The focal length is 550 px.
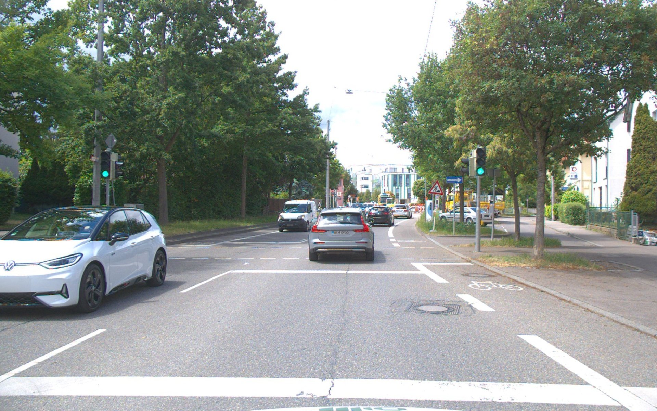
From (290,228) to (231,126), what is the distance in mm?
7414

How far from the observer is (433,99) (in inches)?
1122

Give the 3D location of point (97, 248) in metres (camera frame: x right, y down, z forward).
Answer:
(-3.68, 0.69, 8.59)

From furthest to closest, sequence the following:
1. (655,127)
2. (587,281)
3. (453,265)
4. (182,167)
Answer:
1. (182,167)
2. (655,127)
3. (453,265)
4. (587,281)

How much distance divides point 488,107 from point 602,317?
746 cm

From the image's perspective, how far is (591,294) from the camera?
9.74 metres

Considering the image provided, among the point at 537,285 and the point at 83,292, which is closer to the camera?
the point at 83,292

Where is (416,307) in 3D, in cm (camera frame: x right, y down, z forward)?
(128, 155, 860)

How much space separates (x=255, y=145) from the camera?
40592 millimetres

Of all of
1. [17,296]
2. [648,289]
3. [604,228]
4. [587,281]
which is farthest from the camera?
[604,228]

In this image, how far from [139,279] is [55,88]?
19.1 ft

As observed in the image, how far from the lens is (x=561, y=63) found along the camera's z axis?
12.6m

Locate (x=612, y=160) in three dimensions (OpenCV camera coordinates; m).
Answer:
(23.34, -3.32, 46.32)

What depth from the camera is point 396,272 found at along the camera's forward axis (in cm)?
1289

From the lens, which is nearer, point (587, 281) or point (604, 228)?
point (587, 281)

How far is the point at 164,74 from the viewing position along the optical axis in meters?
27.4

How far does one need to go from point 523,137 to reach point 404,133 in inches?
541

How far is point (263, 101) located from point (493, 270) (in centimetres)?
2672

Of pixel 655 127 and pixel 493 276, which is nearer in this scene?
pixel 493 276

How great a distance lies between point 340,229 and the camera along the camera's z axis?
14694mm

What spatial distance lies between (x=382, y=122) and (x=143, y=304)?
83.4ft

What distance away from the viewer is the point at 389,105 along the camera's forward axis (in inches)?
1197

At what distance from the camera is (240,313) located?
318 inches
